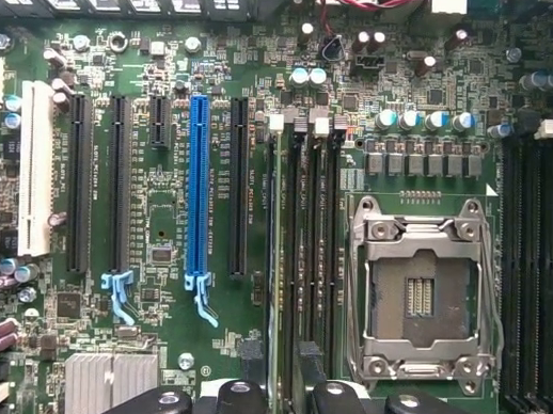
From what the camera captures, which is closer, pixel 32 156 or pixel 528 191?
pixel 32 156

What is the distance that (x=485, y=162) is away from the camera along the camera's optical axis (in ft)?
0.745

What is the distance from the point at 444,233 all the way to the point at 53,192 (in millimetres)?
203

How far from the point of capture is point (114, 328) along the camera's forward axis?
0.708 ft

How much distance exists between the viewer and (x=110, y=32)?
0.704 feet

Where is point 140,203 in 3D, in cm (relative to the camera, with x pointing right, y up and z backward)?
(-7.1, 0.2, -21.6)

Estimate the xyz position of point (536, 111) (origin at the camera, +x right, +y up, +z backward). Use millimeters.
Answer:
(138, 51, -226)

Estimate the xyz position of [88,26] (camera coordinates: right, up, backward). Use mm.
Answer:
(-99, 95, -214)

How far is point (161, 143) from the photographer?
0.684 ft

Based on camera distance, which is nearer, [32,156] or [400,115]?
[32,156]

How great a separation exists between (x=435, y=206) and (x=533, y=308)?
0.242ft

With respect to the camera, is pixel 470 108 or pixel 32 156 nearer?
pixel 32 156

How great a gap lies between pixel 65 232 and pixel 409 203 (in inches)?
7.04

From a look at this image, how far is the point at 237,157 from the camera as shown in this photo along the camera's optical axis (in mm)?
212

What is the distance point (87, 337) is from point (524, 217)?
23.8 cm

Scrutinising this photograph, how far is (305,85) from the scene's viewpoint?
0.221m

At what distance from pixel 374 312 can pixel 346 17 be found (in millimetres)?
155

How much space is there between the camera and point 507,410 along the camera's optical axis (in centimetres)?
22.6

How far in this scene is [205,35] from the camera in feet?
0.715

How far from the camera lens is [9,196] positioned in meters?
0.212

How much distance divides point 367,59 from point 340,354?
0.500 ft
